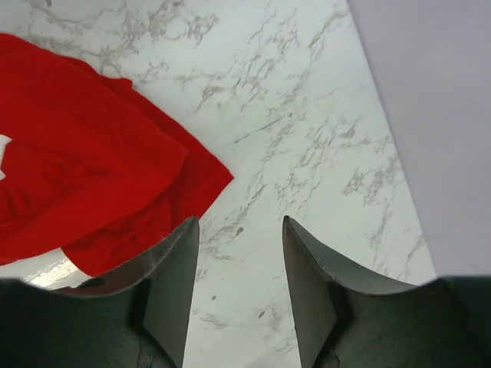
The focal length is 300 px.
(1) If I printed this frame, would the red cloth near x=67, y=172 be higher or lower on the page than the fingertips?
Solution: higher
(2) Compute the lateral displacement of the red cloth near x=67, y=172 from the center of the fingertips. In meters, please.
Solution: 0.171 m to the left
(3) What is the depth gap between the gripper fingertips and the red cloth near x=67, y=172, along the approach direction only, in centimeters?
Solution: 11.9 cm
